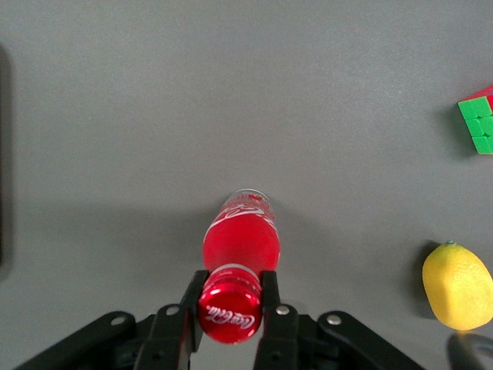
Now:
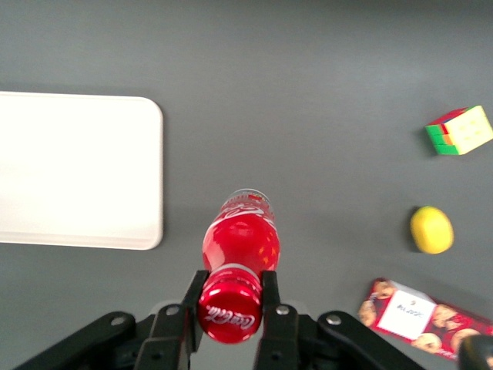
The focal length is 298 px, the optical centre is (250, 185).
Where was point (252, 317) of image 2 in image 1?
moved
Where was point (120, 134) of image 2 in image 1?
out of view
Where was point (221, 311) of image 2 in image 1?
moved
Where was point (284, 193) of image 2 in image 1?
[208, 206]
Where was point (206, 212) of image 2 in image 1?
[77, 230]
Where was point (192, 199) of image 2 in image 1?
[54, 206]
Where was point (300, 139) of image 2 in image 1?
[239, 114]
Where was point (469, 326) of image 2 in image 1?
out of view
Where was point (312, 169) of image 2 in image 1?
[257, 167]
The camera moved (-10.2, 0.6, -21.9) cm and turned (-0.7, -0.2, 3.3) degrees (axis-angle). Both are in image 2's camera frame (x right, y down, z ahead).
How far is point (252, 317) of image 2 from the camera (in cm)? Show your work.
Match in image 1: it moved, so can't triangulate
Depth by eye ≈ 12.7 cm
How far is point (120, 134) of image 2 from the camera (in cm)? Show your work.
Match in image 1: out of view, so can't triangulate
Depth by eye ≈ 51.5 cm
